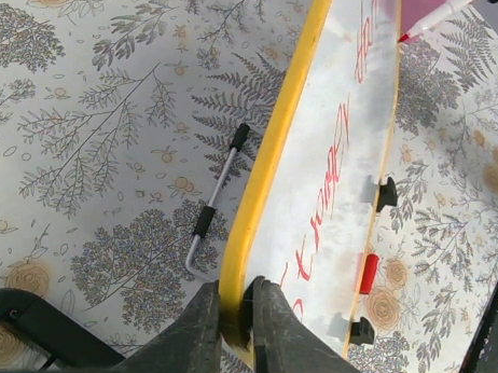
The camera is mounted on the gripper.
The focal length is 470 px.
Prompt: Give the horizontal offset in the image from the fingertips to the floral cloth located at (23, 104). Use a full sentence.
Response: Measured left/right from the fingertips, the floral cloth located at (23, 104) sits 16.9 cm left.

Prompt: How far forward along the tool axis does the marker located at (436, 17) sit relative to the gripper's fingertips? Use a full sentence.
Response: Along where the gripper points, the separation between its tips and the marker located at (436, 17) is 20.2 cm.

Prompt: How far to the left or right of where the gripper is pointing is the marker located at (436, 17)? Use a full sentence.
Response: The left/right gap between the gripper fingers and the marker located at (436, 17) measures 11.6 cm right.

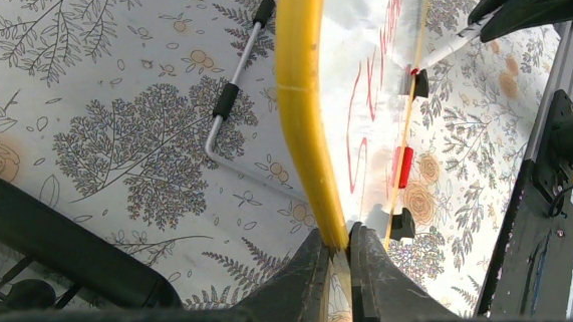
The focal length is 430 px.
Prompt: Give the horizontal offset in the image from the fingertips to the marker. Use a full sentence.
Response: Measured left/right from the fingertips, the marker sits 8.8 cm right.

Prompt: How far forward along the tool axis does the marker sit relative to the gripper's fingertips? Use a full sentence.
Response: Along where the gripper points, the separation between its tips and the marker is 20.6 cm.

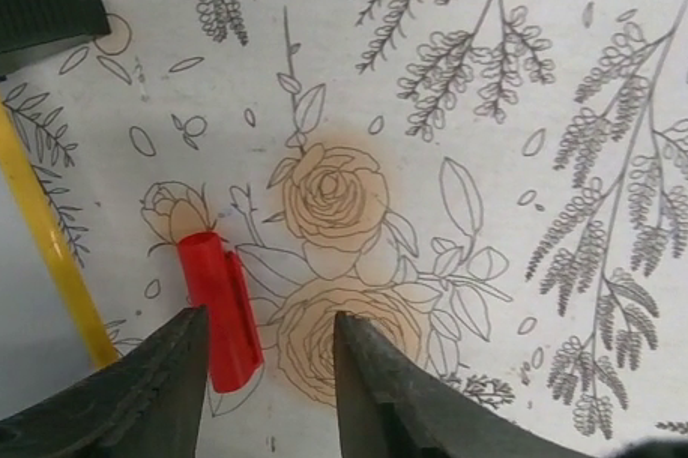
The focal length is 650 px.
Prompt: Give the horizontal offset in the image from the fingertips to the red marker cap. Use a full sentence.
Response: Measured left/right from the fingertips, the red marker cap sits 1.3 cm left.

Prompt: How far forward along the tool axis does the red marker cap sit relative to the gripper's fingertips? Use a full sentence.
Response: Along where the gripper points, the separation between its tips and the red marker cap is 2.0 cm.

